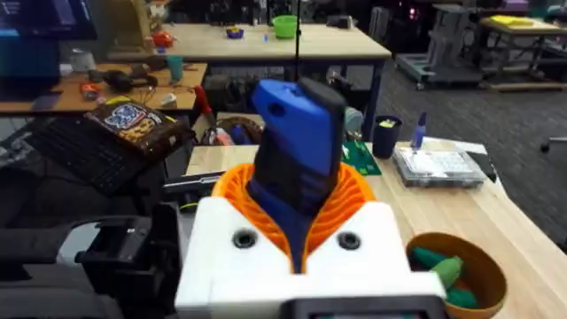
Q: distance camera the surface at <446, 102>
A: 358.0 cm
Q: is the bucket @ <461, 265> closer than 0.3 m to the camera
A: No
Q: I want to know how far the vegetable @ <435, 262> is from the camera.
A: 51.5 cm
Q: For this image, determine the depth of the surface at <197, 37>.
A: 251.7 cm
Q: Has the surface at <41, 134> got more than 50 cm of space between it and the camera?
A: Yes
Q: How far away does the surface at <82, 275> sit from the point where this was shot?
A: 36.0 cm
